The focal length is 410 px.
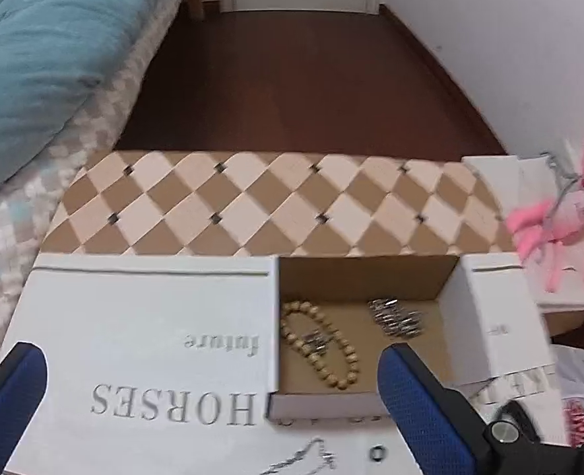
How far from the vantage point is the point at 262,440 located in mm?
300

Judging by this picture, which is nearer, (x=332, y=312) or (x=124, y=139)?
(x=332, y=312)

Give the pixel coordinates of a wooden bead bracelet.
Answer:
(316, 350)

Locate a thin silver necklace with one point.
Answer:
[280,473]

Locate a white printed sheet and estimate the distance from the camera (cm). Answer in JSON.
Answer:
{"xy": [154, 353], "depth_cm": 34.0}

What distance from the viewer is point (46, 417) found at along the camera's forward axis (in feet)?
0.930

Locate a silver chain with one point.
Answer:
(395, 317)

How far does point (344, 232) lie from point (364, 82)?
1301 millimetres

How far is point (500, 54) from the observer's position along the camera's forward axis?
1.132 meters

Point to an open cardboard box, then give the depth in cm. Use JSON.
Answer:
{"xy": [365, 271], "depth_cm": 35.5}

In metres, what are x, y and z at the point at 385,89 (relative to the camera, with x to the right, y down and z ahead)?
(0.397, -0.588, 1.547)

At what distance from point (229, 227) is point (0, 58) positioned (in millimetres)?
380

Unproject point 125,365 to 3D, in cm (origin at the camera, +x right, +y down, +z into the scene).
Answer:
(-14.5, 11.7, 32.8)

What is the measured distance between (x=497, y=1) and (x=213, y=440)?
1436 mm

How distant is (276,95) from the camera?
4.786ft

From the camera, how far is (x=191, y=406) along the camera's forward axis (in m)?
0.312

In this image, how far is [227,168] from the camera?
19.76 inches

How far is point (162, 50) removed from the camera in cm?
168.9

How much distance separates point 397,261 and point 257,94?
4.120 feet

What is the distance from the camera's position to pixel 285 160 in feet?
1.700

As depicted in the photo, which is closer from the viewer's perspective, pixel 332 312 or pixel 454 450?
pixel 454 450

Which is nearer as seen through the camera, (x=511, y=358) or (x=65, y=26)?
(x=511, y=358)
